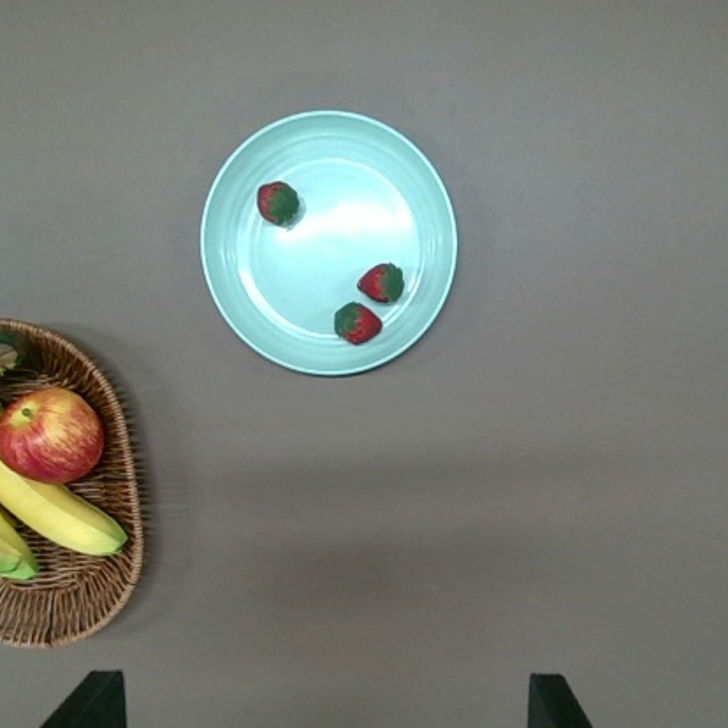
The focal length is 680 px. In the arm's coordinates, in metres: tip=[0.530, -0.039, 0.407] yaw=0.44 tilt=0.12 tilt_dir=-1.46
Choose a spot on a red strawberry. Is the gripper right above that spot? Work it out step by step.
Red strawberry: pixel (354, 320)
Going straight down, the gripper lands at: (379, 404)
Offset right in the image ~ -0.018 m
Offset up in the image ~ 0.070 m
Image right, in the arm's axes = (cos(yaw), sin(yaw)) = (cos(0.44), sin(0.44)) = (0.905, 0.426)
Image up, in the arm's axes = (-sin(yaw), cos(yaw)) = (-0.426, 0.905)
Move = offset right * image right + offset up * image up = -0.018 * (0.905, 0.426) + 0.070 * (-0.426, 0.905) = (-0.046, 0.056) m
Goal = tip + move = (0.530, -0.039) + (-0.046, 0.056) = (0.484, 0.017) m
Length of the move = sqrt((-0.046)**2 + 0.056**2) = 0.072 m
Lined up (within 0.02 m)? 0.072 >= 0.02, so no
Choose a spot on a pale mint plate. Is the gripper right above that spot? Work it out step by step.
Pale mint plate: pixel (373, 194)
Going straight down, the gripper lands at: (379, 404)
Offset right in the image ~ -0.002 m
Offset up in the image ~ 0.168 m
Image right, in the arm's axes = (cos(yaw), sin(yaw)) = (cos(0.44), sin(0.44)) = (0.905, 0.426)
Image up, in the arm's axes = (-sin(yaw), cos(yaw)) = (-0.426, 0.905)
Move = offset right * image right + offset up * image up = -0.002 * (0.905, 0.426) + 0.168 * (-0.426, 0.905) = (-0.073, 0.151) m
Goal = tip + move = (0.530, -0.039) + (-0.073, 0.151) = (0.457, 0.112) m
Length of the move = sqrt((-0.073)**2 + 0.151**2) = 0.168 m
Lined up (within 0.02 m)? 0.168 >= 0.02, so no
